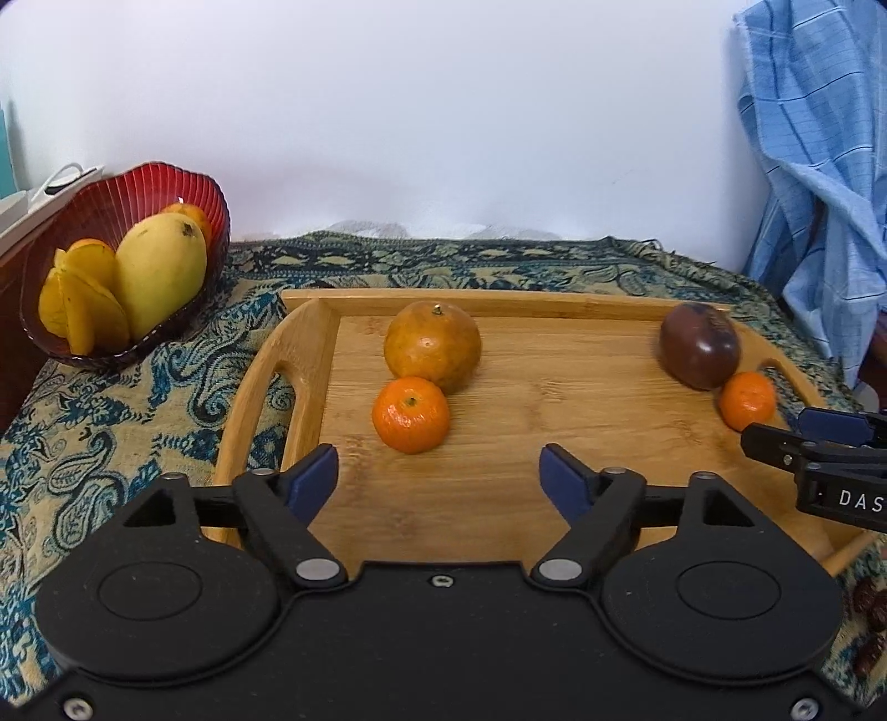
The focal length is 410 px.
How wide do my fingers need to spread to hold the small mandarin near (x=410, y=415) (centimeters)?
Roughly 4 centimeters.
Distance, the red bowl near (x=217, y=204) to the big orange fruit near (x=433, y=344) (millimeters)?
That's roughly 255 millimeters.
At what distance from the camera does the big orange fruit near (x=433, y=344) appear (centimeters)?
21 centimeters, roughly.
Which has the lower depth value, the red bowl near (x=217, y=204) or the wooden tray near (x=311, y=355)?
The wooden tray, I think.
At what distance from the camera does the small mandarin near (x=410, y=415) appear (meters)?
The camera is 0.19 meters from the small mandarin near (x=410, y=415).
